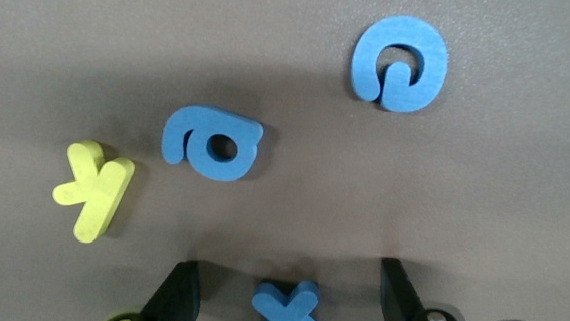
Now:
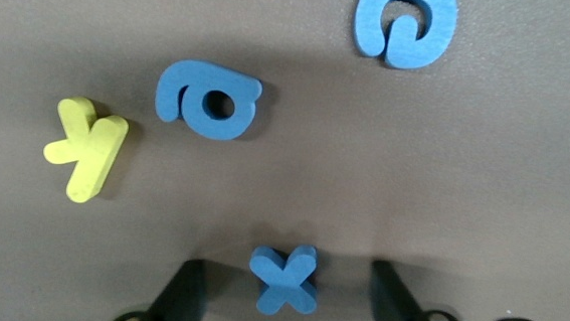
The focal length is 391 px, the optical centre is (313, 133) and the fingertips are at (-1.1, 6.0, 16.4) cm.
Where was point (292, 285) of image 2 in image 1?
out of view
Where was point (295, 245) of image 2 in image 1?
[296, 280]
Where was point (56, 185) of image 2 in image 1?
[64, 225]
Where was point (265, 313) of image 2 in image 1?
out of view
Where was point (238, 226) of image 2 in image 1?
[241, 262]
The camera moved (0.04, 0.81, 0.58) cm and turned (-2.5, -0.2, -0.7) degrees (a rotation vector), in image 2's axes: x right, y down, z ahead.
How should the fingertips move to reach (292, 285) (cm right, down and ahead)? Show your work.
In image 1: out of view, so can't triangulate
Depth by eye ~ 14.1 cm
Right of the camera = (x - centre x) * depth / focal length = (292 - 313) * 14.1 / 391 = -0.8 cm
Down from the camera = (y - centre y) * depth / focal length = (285 - 133) * 14.1 / 391 = 5.5 cm
From the fingertips = (right, down, depth) - fingertips = (-0.8, 5.5, 14.1) - (-1.1, 6.0, 16.4) = (0.3, -0.5, -2.3) cm
Is that point where the fingertips would close? yes
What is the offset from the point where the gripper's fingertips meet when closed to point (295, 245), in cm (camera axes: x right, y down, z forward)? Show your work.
In image 1: (296, 280)
Lens distortion: small
Without the rotation = (296, 280) rotated by (2.5, 0.2, 0.7) degrees = (296, 261)
Disparity in y = 261 - 245 = 16 px
Pixels from centre = 261 - 133 = 128 px
Depth = (focal length * move down - pixels from centre * move ahead) / disparity = (391 * 0.81 - 128 * 0.58) / 16 = (316.71 - 74.24) / 16 = 242.47 / 16 = 15.2 cm
Right of the camera = (x - centre x) * depth / focal length = (295 - 313) * 15.2 / 391 = -0.7 cm
Down from the camera = (y - centre y) * depth / focal length = (245 - 133) * 15.2 / 391 = 4.4 cm
From the fingertips = (right, down, depth) - fingertips = (-0.7, 4.4, 15.2) - (-1.1, 6.0, 16.4) = (0.4, -1.6, -1.2) cm
Is that point where the fingertips would close? maybe
